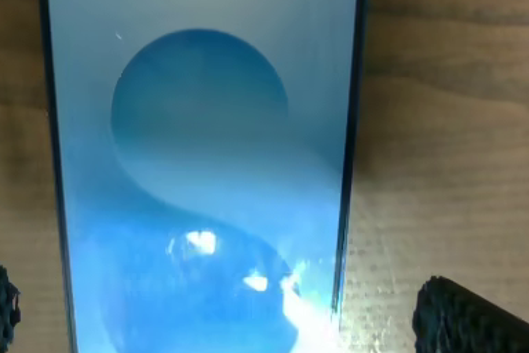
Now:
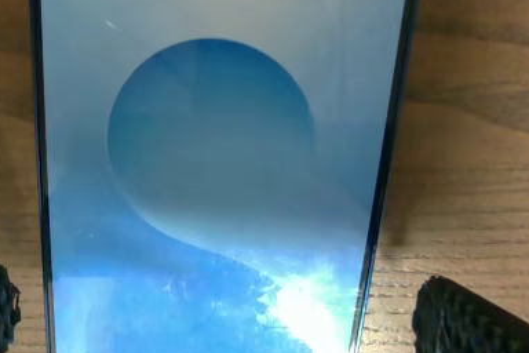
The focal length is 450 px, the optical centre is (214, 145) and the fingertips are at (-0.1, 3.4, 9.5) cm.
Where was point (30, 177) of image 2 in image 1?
[46, 160]
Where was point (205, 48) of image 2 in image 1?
[193, 38]
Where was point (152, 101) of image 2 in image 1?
[149, 87]
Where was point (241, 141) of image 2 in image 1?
[227, 118]
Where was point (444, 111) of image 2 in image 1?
[402, 82]
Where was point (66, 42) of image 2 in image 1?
[73, 38]
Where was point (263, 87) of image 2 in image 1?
[244, 71]
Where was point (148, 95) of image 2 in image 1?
[145, 82]
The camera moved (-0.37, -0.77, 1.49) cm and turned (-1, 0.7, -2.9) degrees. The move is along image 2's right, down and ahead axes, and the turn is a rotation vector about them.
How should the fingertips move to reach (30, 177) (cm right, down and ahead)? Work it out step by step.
Same point in image 1: (46, 160)
Lens distortion: small
With the camera's turn undone = (46, 160) rotated by (1, -0.7, 2.9) degrees = (39, 144)
Parallax in y = 144 - 177 = -33 px
Pixels from centre = 144 - 145 = -1 px
Depth = (focal length · move down - pixels from centre · move ahead) / parallax = (450 · (-0.77) - (-1) · 1.49) / (-33) = (-346.5 - (-1.49)) / (-33) = -345.01 / (-33) = 10.5 cm
Right of the camera = (x - centre x) · depth / focal length = (30 - 214) · 10.5 / 450 = -4.3 cm
Down from the camera = (y - centre y) · depth / focal length = (177 - 145) · 10.5 / 450 = 0.7 cm
Offset = (right, down, depth) - fingertips = (-4.3, 0.7, 10.5) - (-0.1, 3.4, 9.5) = (-4.2, -2.7, 1.0) cm
Is that point where the fingertips would close? no
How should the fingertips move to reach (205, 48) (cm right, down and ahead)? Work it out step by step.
Same point in image 1: (193, 38)
Lens distortion: small
With the camera's turn undone = (193, 38) rotated by (1, -0.7, 2.9) degrees = (193, 29)
Parallax in y = 29 - 48 = -19 px
Pixels from centre = 29 - 145 = -116 px
Depth = (focal length · move down - pixels from centre · move ahead) / parallax = (450 · (-0.77) - (-116) · 1.49) / (-19) = (-346.5 - (-172.84)) / (-19) = -173.66 / (-19) = 9.1 cm
Right of the camera = (x - centre x) · depth / focal length = (205 - 214) · 9.1 / 450 = -0.2 cm
Down from the camera = (y - centre y) · depth / focal length = (48 - 145) · 9.1 / 450 = -2.0 cm
Offset = (right, down, depth) - fingertips = (-0.2, -2.0, 9.1) - (-0.1, 3.4, 9.5) = (-0.1, -5.4, -0.4) cm
Is that point where the fingertips would close? no
